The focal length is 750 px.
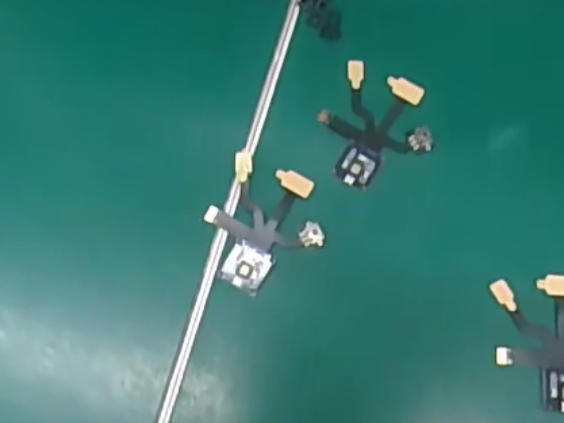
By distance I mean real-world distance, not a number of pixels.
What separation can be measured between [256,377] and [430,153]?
3.12 inches

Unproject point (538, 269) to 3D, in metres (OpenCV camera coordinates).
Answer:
(0.069, 0.016, 0.205)

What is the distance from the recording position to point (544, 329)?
0.656 feet

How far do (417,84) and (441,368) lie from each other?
0.264 ft

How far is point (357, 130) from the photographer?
21.5 cm

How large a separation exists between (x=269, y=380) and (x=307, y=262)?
0.108ft

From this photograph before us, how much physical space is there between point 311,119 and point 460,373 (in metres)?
0.08

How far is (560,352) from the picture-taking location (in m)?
0.20

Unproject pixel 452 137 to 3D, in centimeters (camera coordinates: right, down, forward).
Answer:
(4.9, -2.1, 21.6)

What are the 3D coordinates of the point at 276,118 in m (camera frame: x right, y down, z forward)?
(-0.002, -0.027, 0.217)

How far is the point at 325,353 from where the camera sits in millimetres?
200

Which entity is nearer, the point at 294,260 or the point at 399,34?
the point at 294,260

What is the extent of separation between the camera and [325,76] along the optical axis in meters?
0.22

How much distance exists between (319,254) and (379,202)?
2.3cm

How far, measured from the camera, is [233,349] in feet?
0.65

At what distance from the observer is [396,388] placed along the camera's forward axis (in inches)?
7.83

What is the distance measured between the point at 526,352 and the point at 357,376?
4.5cm

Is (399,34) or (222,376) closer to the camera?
(222,376)

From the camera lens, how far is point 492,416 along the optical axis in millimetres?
194

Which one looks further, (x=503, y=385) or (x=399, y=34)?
(x=399, y=34)

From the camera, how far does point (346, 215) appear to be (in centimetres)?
20.9
